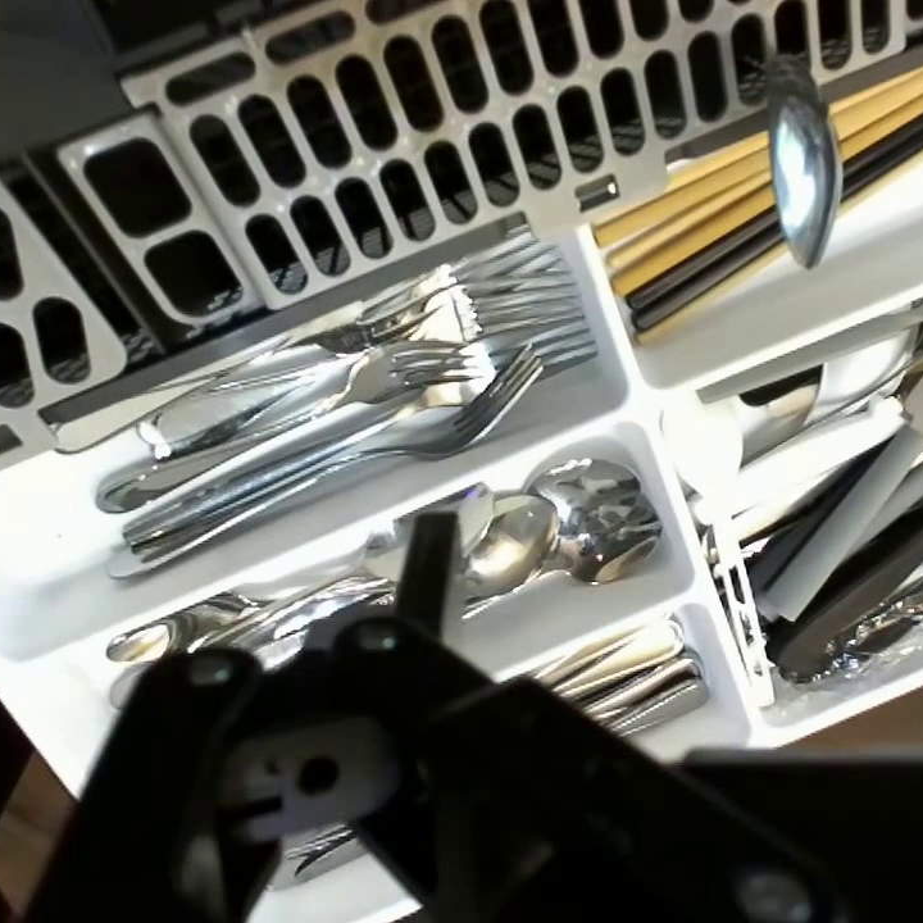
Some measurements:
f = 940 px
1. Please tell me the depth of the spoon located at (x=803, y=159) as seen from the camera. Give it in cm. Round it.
22
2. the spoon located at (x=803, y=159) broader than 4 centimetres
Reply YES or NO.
NO
